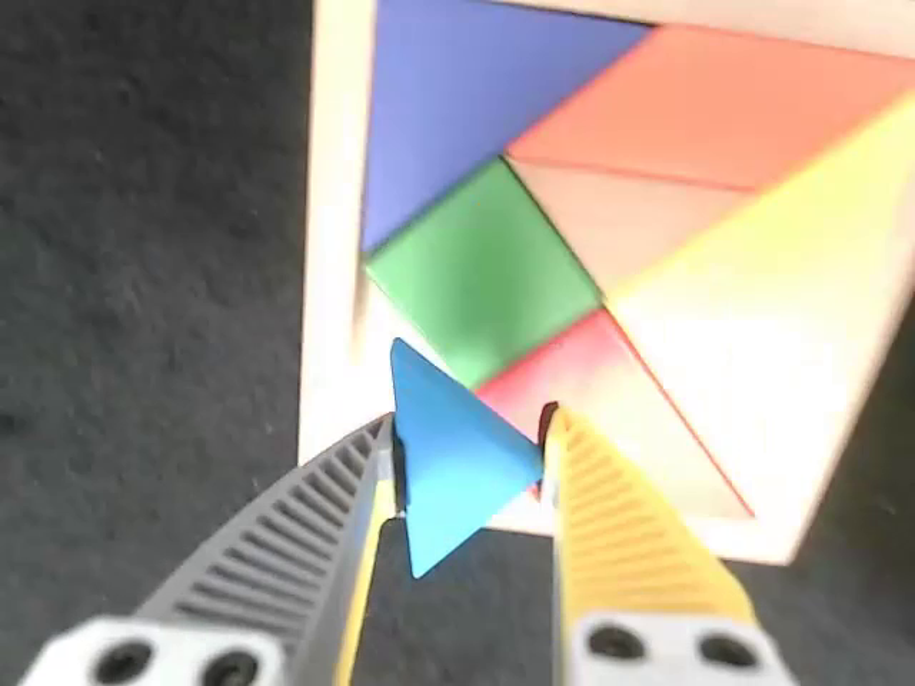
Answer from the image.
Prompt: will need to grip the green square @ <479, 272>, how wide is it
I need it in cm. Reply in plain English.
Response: Edge to edge, the green square @ <479, 272> spans 3.8 centimeters.

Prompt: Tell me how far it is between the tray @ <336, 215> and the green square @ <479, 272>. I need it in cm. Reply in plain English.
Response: The distance of the tray @ <336, 215> from the green square @ <479, 272> is about 3.3 centimeters.

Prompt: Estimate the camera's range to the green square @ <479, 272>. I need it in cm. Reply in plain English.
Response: The z-distance from the camera to the green square @ <479, 272> is 14.2 centimeters.

